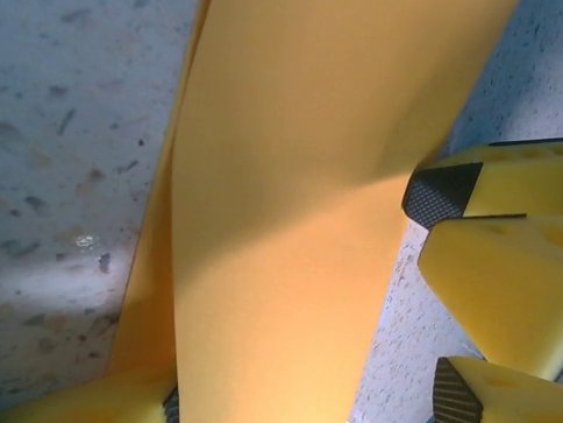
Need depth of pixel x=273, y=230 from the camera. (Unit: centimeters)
Around 10 centimeters.
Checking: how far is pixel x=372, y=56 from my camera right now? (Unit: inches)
Around 4 inches.
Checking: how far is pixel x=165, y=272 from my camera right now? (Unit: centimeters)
Around 8 centimeters.
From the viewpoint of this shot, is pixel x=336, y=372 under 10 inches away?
Yep.
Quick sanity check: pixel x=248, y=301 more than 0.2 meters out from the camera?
Nope.
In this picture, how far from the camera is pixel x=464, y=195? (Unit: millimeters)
Around 138 millimeters.
